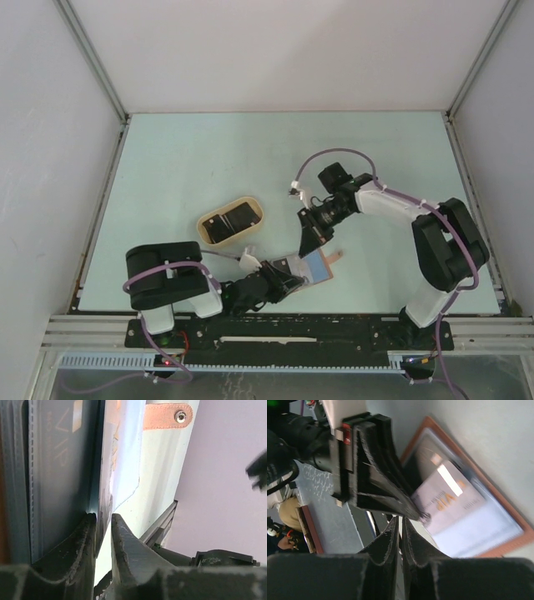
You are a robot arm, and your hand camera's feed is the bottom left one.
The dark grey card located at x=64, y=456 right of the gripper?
no
